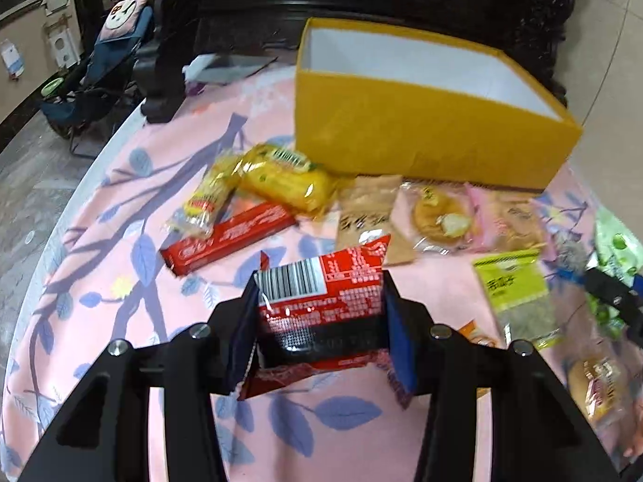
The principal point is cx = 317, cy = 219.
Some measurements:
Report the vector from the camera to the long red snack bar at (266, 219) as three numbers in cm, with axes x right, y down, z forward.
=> [-4.5, 1.2, 24.9]
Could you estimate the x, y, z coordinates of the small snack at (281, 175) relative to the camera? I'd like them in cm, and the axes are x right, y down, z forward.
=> [-3.1, -2.7, 25.1]
